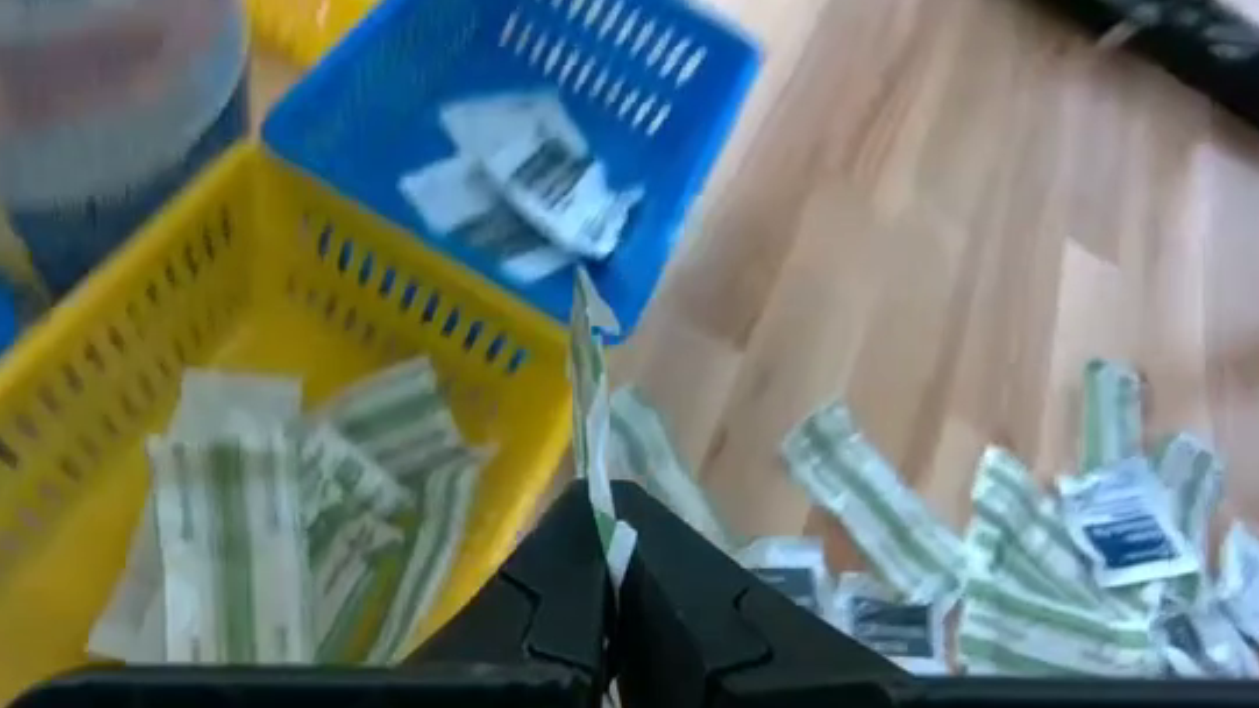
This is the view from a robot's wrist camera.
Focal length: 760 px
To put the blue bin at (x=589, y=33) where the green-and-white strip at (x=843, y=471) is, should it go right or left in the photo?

right

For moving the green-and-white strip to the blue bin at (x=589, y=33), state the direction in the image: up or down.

up

